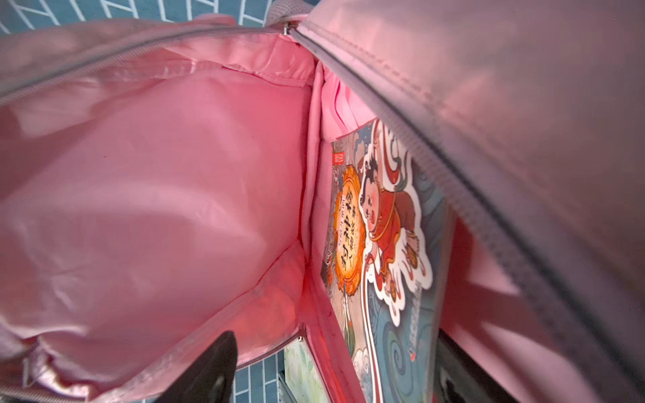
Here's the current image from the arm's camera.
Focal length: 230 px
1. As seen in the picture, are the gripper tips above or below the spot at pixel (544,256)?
In the picture, the gripper tips are below the spot at pixel (544,256).
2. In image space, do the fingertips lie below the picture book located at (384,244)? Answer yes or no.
Yes.
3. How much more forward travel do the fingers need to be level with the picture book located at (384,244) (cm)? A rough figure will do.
Estimated 4cm.
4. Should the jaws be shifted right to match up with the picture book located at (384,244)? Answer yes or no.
Yes.
